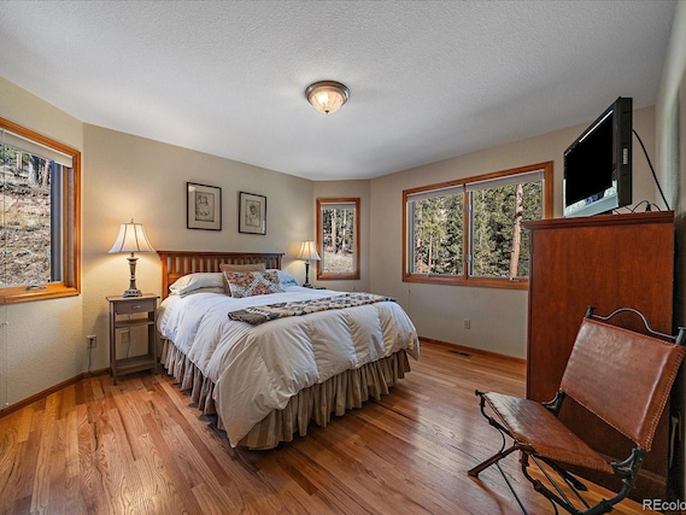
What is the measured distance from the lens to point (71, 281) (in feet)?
8.91

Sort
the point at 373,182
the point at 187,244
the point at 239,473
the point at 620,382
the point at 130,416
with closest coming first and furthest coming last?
the point at 620,382
the point at 239,473
the point at 130,416
the point at 187,244
the point at 373,182

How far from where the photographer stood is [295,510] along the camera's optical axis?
1354 millimetres

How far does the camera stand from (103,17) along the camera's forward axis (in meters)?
1.52

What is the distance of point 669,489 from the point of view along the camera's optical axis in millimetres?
1378

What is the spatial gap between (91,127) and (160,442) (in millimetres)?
2970

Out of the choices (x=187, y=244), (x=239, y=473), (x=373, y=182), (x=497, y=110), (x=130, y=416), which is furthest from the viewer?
(x=373, y=182)

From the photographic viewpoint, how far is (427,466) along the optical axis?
1.67 meters

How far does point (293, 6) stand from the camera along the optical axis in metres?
1.49

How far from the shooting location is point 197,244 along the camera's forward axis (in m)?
3.61

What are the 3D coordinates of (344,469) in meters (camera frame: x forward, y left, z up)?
(1.63, 0.00, -1.18)

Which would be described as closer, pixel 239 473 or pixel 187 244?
pixel 239 473

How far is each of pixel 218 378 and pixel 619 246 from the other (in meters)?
2.26

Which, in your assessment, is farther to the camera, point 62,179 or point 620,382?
point 62,179

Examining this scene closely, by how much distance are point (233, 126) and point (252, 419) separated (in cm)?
258

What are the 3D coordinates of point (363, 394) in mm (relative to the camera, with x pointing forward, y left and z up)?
(2338, -157, -1093)

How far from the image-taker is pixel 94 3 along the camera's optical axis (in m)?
1.43

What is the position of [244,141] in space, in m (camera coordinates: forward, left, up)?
(3.27, 1.12, 1.30)

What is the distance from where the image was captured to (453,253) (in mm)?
3965

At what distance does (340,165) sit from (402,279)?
1.89 meters

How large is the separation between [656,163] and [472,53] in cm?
200

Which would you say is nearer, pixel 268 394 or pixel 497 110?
pixel 268 394

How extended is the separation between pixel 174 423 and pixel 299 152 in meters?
3.01
